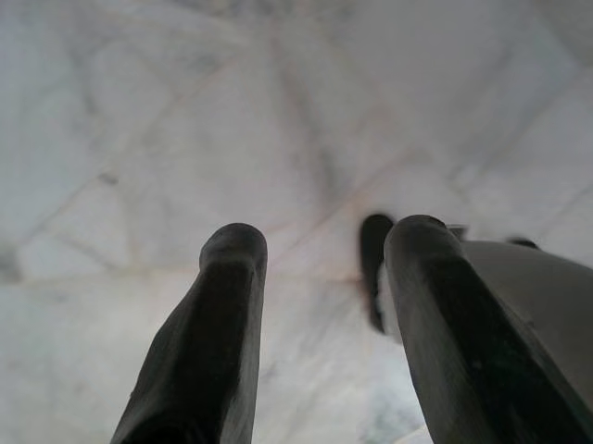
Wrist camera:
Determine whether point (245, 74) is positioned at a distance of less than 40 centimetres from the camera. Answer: nope
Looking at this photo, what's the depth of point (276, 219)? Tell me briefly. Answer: Looking through the camera, point (276, 219) is about 59.4 centimetres away.
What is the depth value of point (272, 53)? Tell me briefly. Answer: In camera coordinates, point (272, 53) has a depth of 58.4 centimetres.
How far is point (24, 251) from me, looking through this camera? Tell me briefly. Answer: Seen from the camera, point (24, 251) lies at a depth of 60.7 centimetres.
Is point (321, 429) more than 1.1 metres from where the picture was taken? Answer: nope
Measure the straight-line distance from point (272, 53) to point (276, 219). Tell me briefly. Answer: Straight-line distance, point (272, 53) to point (276, 219): 25.9 centimetres.
